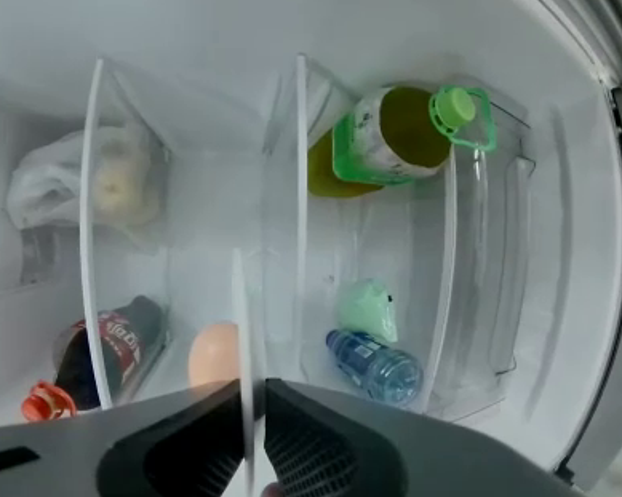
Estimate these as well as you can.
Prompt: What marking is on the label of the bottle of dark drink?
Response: White lettering on red

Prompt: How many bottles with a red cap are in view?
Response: There is one bottle with a red cap.

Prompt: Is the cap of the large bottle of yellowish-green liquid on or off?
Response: On

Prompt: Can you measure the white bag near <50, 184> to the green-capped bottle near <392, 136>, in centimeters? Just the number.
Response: 42.7

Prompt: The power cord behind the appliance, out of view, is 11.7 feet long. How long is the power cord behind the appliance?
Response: 11.7 feet

